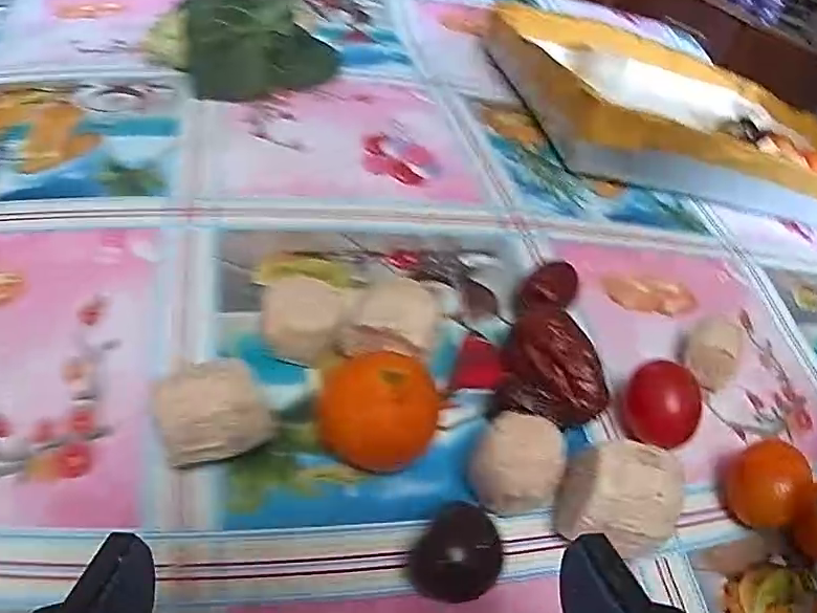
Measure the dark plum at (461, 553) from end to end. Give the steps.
Real span ≈ 2.7 cm
Opposite edges: (428, 599), (491, 515)
Span in the image = √((491 − 428)² + (599 − 515)²) = 105 px
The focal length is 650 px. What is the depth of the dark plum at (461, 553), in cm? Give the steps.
Depth = focal length × real span ÷ span in the image = 650 × 2.7 ÷ 105 = 16.7 cm
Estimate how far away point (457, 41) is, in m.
0.430
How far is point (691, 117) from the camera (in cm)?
43.8
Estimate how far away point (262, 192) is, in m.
0.267
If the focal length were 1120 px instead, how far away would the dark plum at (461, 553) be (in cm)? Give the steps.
Depth = focal length × real span ÷ span in the image = 1120 × 2.7 ÷ 105 = 28.8 cm
